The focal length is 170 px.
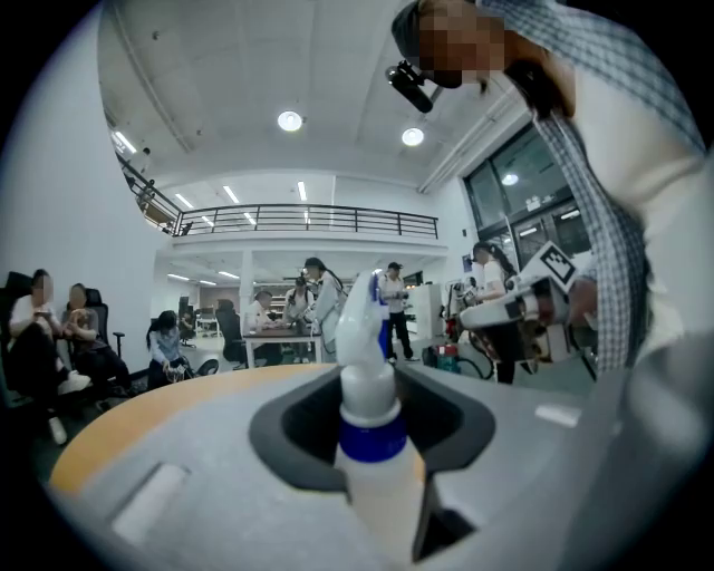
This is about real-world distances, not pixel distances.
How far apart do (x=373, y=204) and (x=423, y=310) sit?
105.43 inches

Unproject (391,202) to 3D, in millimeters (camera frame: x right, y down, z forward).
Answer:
(729, -1900, 3605)

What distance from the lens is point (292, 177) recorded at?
3627mm

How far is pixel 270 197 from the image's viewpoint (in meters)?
4.150

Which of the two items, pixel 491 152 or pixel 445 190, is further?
pixel 445 190

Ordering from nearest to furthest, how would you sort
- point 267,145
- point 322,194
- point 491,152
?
point 491,152 < point 267,145 < point 322,194

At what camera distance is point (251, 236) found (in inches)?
103.16

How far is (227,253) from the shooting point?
2688 millimetres

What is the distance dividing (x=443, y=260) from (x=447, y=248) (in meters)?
0.294

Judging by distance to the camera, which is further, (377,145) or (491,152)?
(377,145)

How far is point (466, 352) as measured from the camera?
5.962ft

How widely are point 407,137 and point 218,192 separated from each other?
15.846ft

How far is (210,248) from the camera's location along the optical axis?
252.0 cm

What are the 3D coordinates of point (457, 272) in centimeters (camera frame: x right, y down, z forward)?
(194.3, -24.0, 303.3)

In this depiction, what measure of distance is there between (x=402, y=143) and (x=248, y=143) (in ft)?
11.227

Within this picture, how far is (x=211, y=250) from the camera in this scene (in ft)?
8.294

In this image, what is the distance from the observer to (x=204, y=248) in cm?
249.8

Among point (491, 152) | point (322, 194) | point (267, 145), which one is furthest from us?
point (322, 194)

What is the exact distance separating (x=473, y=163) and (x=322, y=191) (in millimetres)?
3636

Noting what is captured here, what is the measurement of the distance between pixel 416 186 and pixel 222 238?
4.299m

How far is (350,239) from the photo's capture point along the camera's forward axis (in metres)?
3.014

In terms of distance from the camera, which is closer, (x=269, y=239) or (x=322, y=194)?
(x=269, y=239)

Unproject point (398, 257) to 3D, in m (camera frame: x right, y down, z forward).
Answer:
(0.831, -0.585, 3.454)
